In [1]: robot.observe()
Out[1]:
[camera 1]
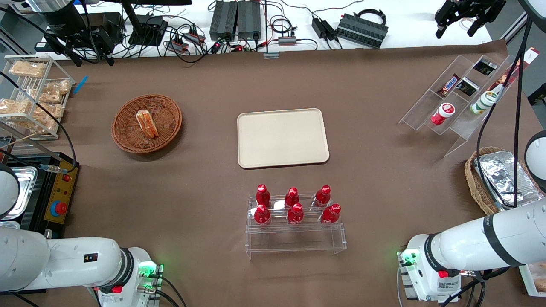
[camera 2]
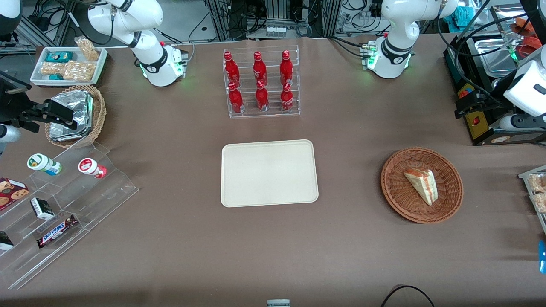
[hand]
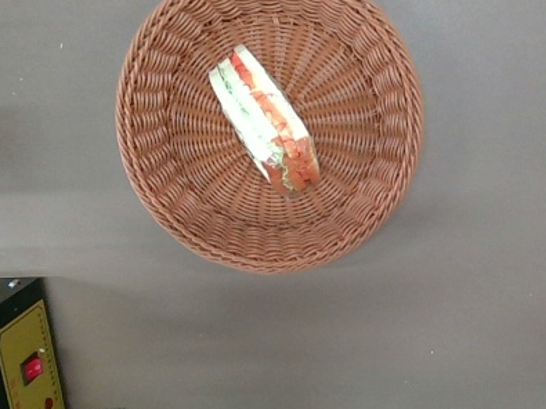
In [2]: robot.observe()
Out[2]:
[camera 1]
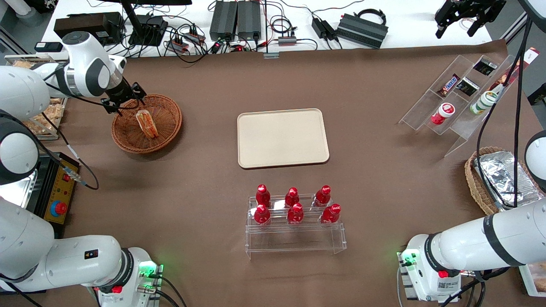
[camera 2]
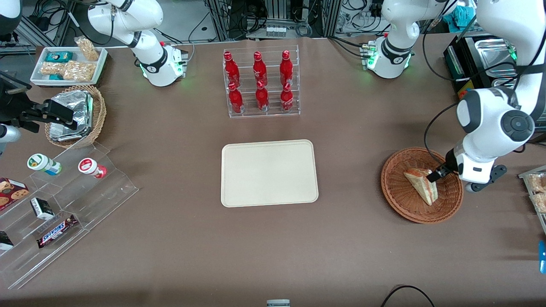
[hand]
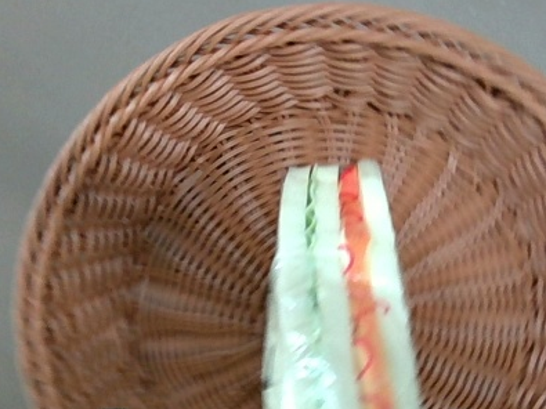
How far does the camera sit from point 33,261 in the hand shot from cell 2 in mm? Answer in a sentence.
The distance from the camera to point 33,261 in the hand shot from cell 2 is 254 millimeters.

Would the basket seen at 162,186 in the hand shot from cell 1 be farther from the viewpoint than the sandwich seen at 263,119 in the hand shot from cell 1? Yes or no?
yes

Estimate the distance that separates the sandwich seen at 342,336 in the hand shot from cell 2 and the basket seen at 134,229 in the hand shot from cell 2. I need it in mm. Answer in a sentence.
The 3D distance between the sandwich seen at 342,336 in the hand shot from cell 2 and the basket seen at 134,229 in the hand shot from cell 2 comes to 139 millimeters.

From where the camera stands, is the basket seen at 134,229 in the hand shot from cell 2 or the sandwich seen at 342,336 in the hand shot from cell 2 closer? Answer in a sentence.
The basket seen at 134,229 in the hand shot from cell 2 and the sandwich seen at 342,336 in the hand shot from cell 2 differ in depth, and the closer of them is the sandwich.

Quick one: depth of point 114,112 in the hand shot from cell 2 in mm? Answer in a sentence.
Measured from the camera, point 114,112 in the hand shot from cell 2 is 245 millimeters away.

